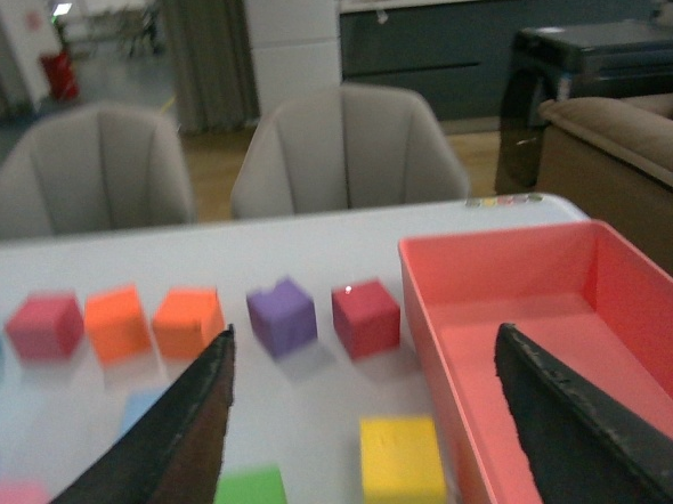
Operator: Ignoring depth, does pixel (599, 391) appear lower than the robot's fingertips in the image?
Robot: Yes
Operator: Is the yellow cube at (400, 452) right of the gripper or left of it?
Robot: Right
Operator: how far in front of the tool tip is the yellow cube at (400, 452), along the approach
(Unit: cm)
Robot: 13.7 centimetres
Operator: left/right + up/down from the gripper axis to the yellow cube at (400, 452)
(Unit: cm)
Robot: Right 6.1 centimetres, down 24.1 centimetres
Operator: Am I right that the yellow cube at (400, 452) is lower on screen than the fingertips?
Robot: Yes
